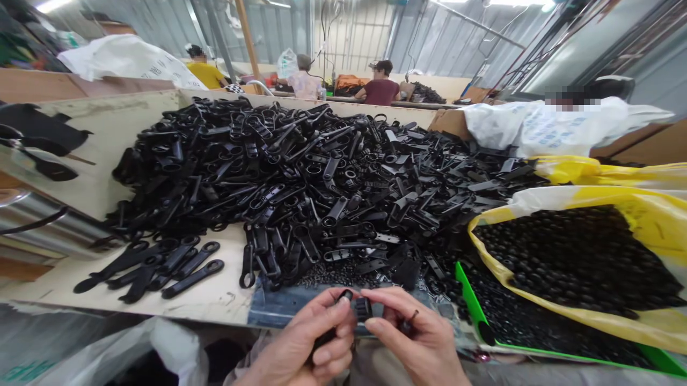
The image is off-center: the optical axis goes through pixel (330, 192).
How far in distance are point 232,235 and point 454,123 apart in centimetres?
73.3

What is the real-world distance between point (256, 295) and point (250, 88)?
109.9cm

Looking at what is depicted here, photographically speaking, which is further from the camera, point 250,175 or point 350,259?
point 250,175

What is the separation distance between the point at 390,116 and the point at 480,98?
281.7 centimetres

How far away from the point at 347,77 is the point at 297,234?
3.054m

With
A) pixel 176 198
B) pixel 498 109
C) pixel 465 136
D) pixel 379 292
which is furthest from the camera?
pixel 465 136

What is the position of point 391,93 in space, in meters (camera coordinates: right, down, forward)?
(0.685, -1.467, 1.898)

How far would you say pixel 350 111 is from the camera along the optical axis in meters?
0.484

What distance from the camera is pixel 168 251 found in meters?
0.340

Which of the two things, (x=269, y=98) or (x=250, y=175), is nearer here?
(x=250, y=175)

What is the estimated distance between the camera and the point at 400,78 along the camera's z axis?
2384mm

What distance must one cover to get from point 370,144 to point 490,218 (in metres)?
0.336

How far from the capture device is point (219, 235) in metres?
0.394

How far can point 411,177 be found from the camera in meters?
0.409

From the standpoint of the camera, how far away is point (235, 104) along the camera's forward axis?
0.411m

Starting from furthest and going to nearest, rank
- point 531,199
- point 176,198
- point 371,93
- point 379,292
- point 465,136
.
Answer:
1. point 371,93
2. point 465,136
3. point 176,198
4. point 531,199
5. point 379,292

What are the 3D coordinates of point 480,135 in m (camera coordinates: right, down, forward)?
(0.442, -0.223, 0.500)

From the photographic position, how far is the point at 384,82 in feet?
5.892

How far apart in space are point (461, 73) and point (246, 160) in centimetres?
360.2

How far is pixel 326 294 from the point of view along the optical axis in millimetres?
244

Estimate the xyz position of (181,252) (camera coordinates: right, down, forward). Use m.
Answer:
(-0.297, 0.159, 0.336)

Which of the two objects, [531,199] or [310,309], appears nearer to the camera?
[310,309]

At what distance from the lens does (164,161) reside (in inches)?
14.64
